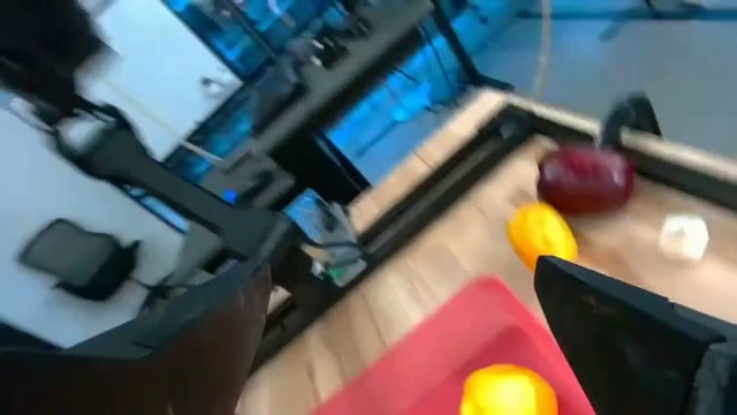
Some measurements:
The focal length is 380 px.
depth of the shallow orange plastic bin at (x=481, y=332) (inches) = 13.3
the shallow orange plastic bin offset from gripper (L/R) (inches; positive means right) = +3.4
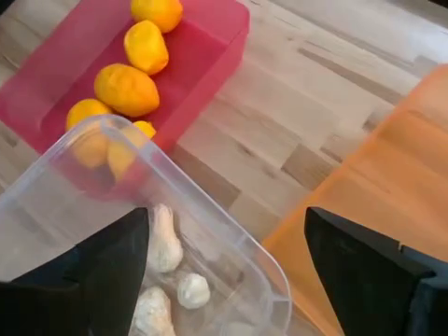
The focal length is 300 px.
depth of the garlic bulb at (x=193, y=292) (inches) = 11.5
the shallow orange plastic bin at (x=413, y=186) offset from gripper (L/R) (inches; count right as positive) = +8.1
